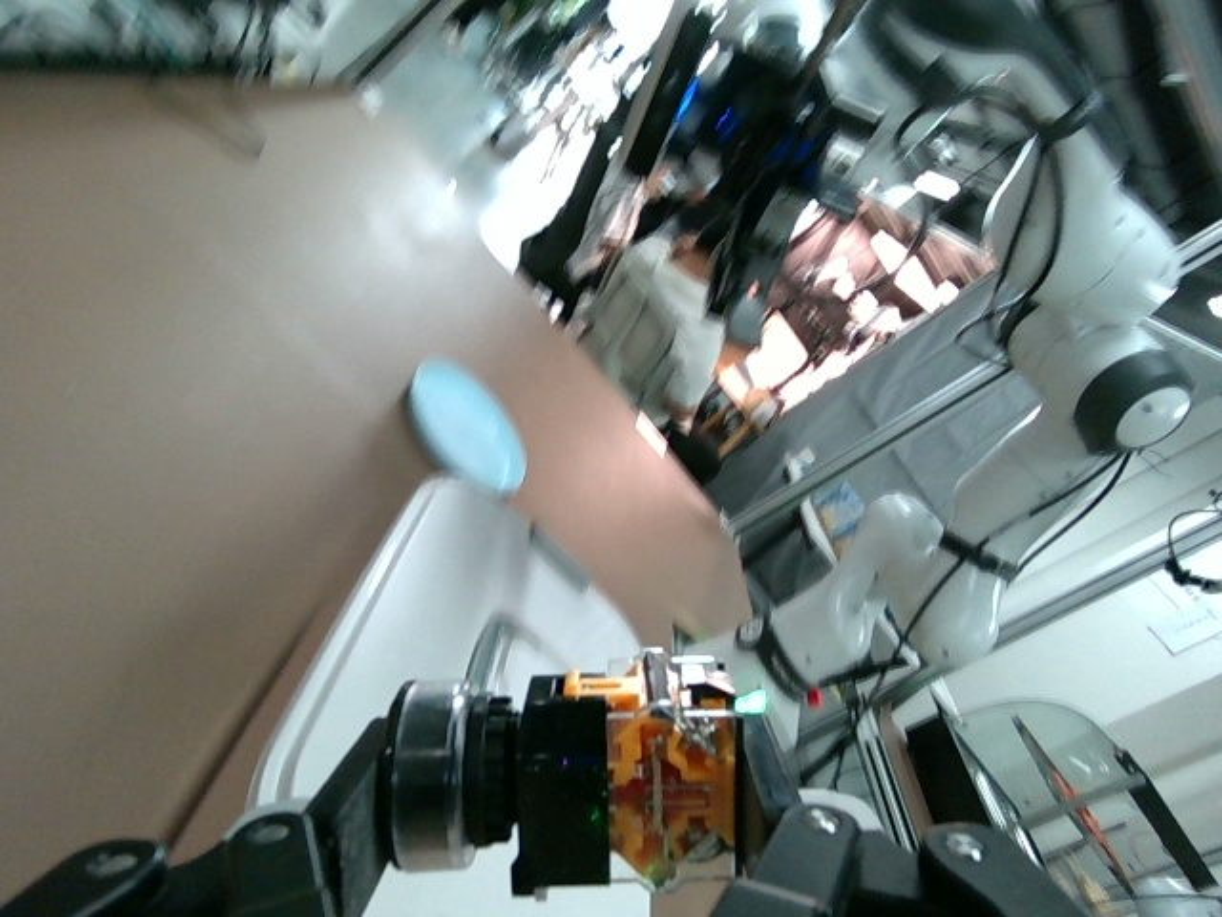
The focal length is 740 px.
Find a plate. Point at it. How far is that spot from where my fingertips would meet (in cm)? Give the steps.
Where the fingertips would meet: pixel (570, 746), depth: about 16.4 cm
Plate: pixel (468, 434), depth: about 90.1 cm
Ahead = object depth - fingertip depth = 90.1 - 16.4 = 73.7 cm
Right of the fingertips: about -17.0 cm
Down from the fingertips: about -10.1 cm
Total distance = sqrt(ahead^2 + right^2 + down^2) = sqrt(73.7^2 + (-17.0)^2 + (-10.1)^2) = 76.3 cm
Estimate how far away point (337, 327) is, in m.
0.81
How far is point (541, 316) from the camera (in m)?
1.47
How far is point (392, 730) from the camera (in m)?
0.14
